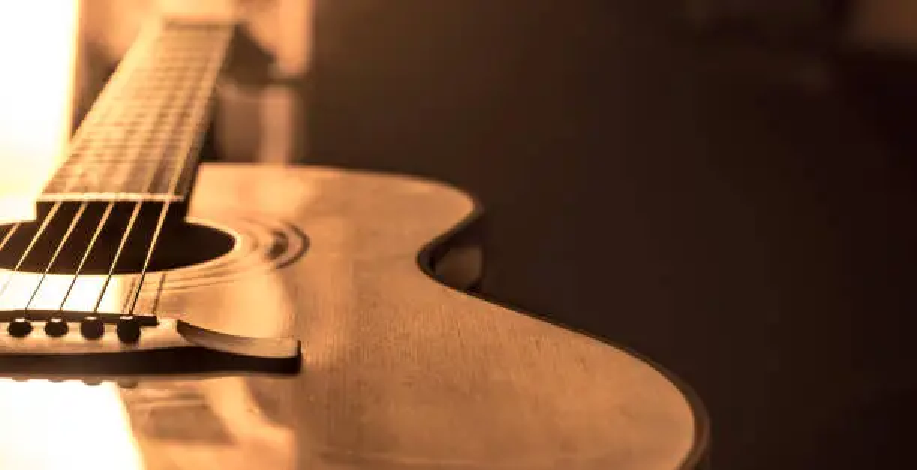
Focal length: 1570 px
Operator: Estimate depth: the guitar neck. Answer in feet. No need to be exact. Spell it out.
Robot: five feet
